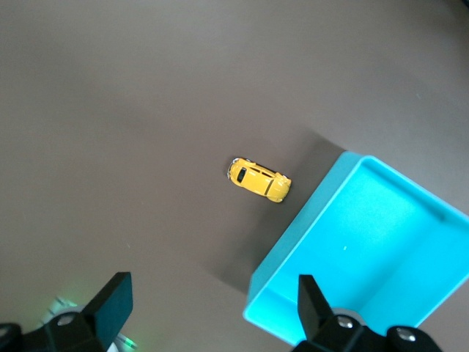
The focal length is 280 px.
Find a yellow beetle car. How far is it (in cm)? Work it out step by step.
Location: (248, 175)
Endpoints: (229, 166), (287, 192)
Apparent size = √((287 - 229)² + (192 - 166)²) = 64 px
True size ≈ 10.8 cm
Distance = focal length × true size / apparent size = 280 × 10.8 / 64 = 47.2 cm
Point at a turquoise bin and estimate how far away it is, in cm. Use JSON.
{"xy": [382, 245], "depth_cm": 51.2}
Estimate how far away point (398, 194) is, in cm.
48.7
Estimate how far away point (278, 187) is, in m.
0.474
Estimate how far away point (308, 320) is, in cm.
12.7
